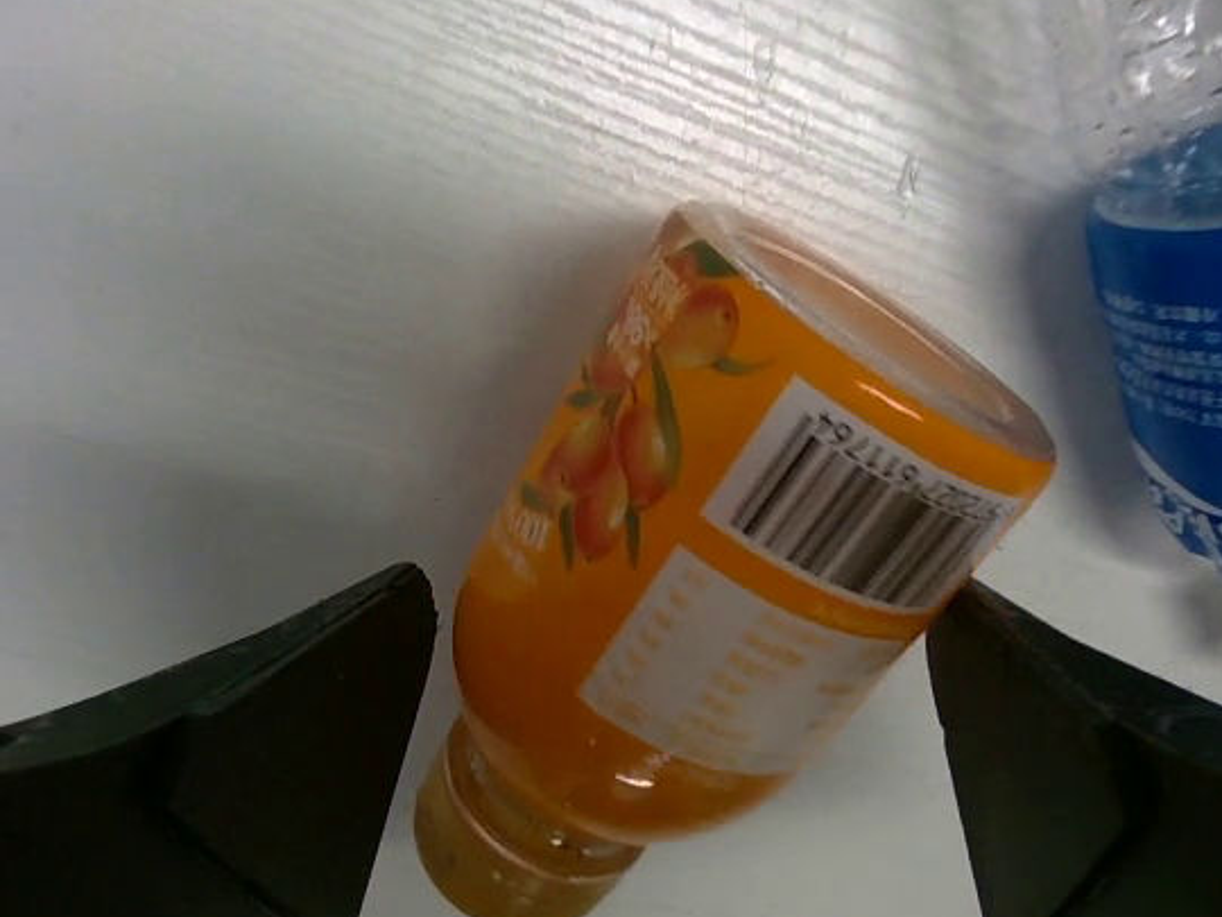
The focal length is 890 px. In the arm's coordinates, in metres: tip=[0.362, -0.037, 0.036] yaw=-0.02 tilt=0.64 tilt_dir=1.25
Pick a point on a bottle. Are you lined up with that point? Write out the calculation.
Bottle: at (772, 469)
Where the gripper would land if it went straight down: (675, 588)
Error right in the picture ≈ 0.002 m
Error up in the picture ≈ 0.033 m
Picture right, in the arm's axes = (cos(yaw), sin(yaw)) = (cos(-0.02), sin(-0.02)) = (1.000, -0.020)
Picture up, in the arm's axes = (-sin(yaw), cos(yaw)) = (0.020, 1.000)
Move = error right × picture right + error up × picture up = 0.002 × (1.000, -0.020) + 0.033 × (0.020, 1.000) = (0.003, 0.033) m
New position = tip + move = (0.362, -0.037) + (0.003, 0.033) = (0.365, -0.004) m
Length of the move = √(0.003² + 0.033²) = 0.033 m
Lined up (within 0.02 m)? 0.033 ≥ 0.02, so no
